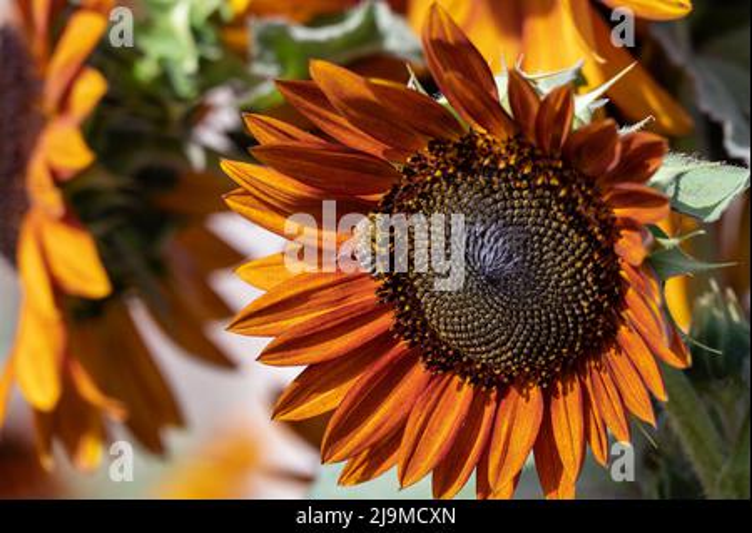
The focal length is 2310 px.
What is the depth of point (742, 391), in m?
0.651
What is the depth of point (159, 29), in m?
0.777
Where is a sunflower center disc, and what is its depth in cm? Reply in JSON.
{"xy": [508, 263], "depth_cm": 59.4}
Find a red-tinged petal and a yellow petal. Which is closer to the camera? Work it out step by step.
Red-tinged petal: pixel (330, 167), depth ~ 60.0 cm
Yellow petal: pixel (72, 54), depth ~ 74.3 cm
Compare the depths: 60.0 < 74.3
Closer: red-tinged petal
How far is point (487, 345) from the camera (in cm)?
60.9
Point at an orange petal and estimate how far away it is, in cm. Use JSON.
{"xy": [385, 107], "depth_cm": 58.5}
